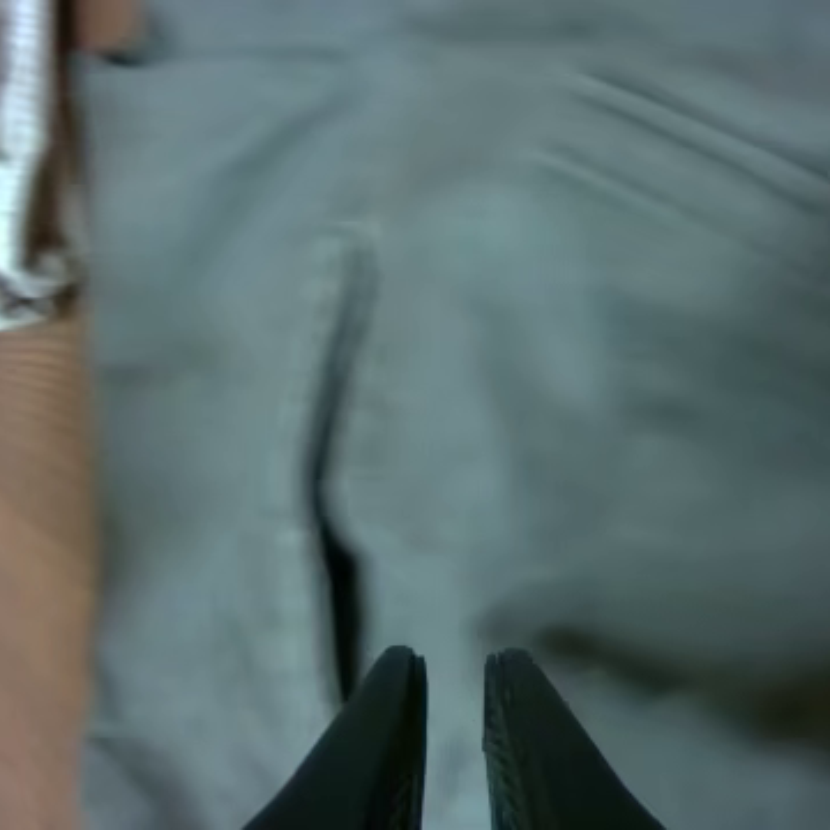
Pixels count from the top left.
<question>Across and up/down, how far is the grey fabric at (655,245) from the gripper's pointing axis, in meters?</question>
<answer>0.036 to the right, 0.043 up</answer>
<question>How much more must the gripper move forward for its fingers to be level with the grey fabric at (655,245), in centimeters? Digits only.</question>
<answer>6.1</answer>
